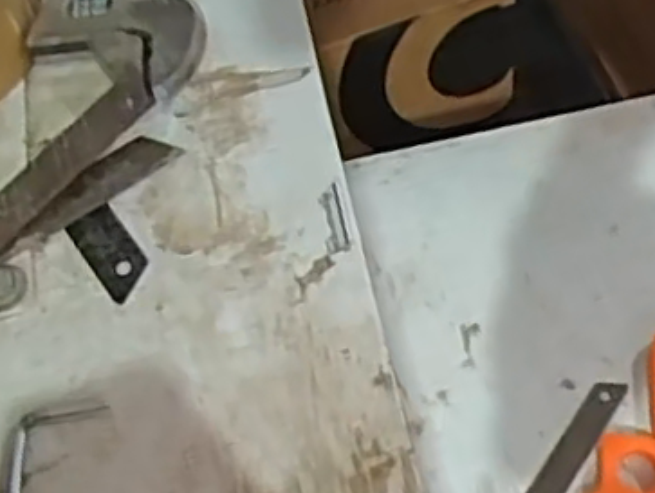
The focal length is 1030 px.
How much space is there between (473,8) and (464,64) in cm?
44.1

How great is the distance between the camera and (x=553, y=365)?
1.927 ft

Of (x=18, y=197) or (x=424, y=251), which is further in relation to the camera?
(x=424, y=251)

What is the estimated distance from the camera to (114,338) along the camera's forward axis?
1.143 feet

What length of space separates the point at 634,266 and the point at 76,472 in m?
0.388

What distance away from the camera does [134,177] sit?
38.1cm

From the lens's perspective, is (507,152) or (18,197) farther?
(507,152)

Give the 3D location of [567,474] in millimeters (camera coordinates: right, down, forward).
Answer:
(130, 122, 557)

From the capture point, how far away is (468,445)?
57.1 cm

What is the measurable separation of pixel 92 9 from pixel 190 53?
0.055 metres

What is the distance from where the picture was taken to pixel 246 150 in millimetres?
384

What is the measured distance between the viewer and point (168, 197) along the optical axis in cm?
37.4

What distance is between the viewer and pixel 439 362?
23.41 inches

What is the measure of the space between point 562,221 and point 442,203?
75 millimetres

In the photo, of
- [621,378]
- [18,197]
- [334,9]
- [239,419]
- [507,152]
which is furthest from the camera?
[334,9]

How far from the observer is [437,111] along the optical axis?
0.860m

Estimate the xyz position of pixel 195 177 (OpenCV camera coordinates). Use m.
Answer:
(-0.048, -0.025, 0.380)

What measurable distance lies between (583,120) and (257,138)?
350 mm

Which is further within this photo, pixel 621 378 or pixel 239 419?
pixel 621 378

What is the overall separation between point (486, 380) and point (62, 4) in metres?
0.313

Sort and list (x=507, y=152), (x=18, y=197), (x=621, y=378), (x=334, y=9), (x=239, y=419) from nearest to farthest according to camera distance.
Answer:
(x=239, y=419) < (x=18, y=197) < (x=621, y=378) < (x=507, y=152) < (x=334, y=9)

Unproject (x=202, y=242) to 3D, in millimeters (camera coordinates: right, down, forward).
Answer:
(-43, -1, 363)

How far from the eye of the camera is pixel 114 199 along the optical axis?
0.376m
